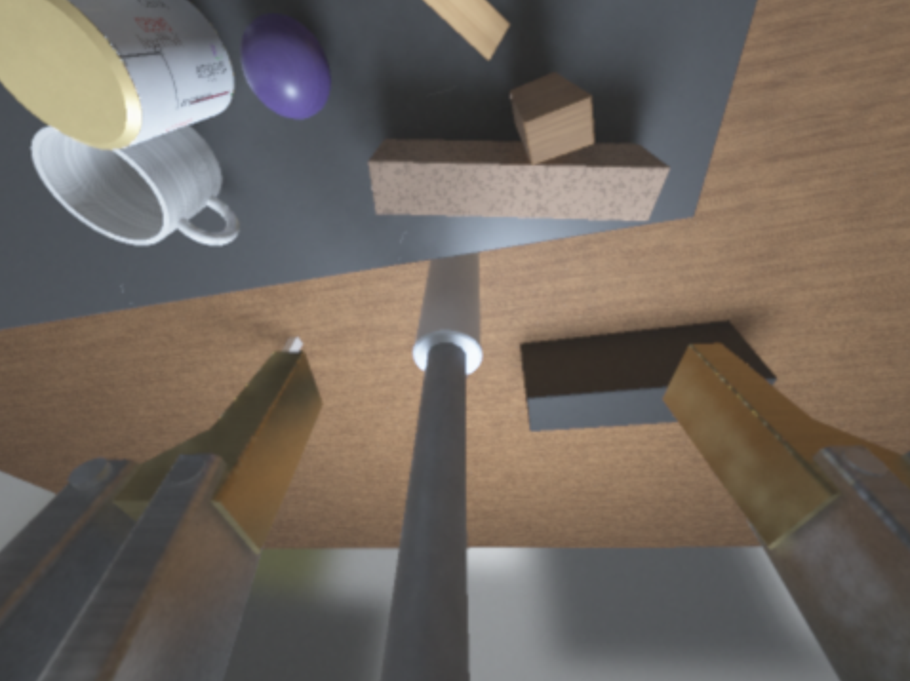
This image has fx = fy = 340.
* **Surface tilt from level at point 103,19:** 89°
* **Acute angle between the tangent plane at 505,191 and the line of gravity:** 90°
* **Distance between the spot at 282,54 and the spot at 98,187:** 205 millimeters
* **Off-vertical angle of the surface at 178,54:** 0°
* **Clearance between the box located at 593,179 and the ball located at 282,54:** 45 millimeters
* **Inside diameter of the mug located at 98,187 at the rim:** 77 millimeters
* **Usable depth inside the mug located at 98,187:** 78 millimeters
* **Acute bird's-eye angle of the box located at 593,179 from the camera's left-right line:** 1°
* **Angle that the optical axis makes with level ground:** 47°
